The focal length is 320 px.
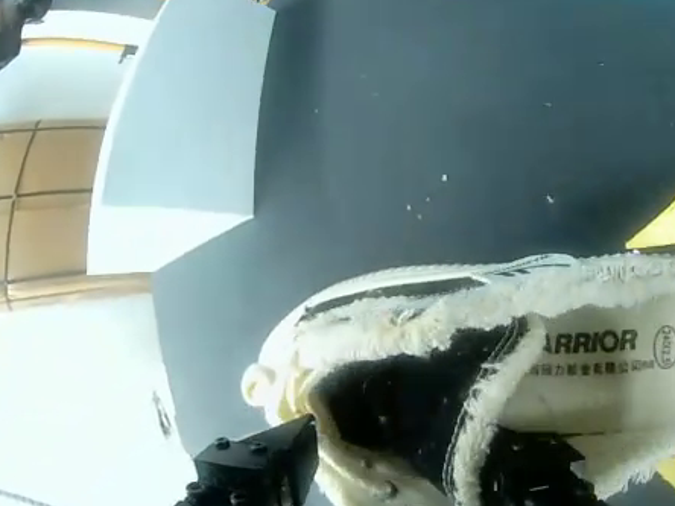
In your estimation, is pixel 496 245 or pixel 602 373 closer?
pixel 602 373

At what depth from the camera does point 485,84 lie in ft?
0.493

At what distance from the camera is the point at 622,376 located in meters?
0.079

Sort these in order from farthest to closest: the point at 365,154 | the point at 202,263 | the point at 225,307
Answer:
the point at 202,263 > the point at 225,307 > the point at 365,154

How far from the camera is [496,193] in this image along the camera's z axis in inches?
5.73

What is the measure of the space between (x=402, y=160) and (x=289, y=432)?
0.157 meters

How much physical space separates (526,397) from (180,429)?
2.022ft

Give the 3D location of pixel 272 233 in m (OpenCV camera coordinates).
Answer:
(-0.055, -0.018, 0.270)

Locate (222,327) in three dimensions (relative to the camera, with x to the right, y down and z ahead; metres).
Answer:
(-0.128, 0.077, 0.332)

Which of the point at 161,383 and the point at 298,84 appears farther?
the point at 161,383

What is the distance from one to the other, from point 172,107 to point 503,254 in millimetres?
274

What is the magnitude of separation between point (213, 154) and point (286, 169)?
0.070 m

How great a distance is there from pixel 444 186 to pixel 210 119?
8.54 inches

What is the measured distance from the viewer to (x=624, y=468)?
5.2 cm

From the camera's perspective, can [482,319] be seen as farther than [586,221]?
No

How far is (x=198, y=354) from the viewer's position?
1.280 ft

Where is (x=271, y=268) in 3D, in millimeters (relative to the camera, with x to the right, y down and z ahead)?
(-56, 12, 269)

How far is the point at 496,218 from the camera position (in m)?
0.145

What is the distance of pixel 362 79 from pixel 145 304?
1.385 m

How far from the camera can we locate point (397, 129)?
7.45 inches

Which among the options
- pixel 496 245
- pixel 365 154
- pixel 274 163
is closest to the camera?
pixel 496 245

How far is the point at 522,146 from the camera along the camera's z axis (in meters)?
0.136

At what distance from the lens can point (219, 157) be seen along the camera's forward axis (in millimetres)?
265
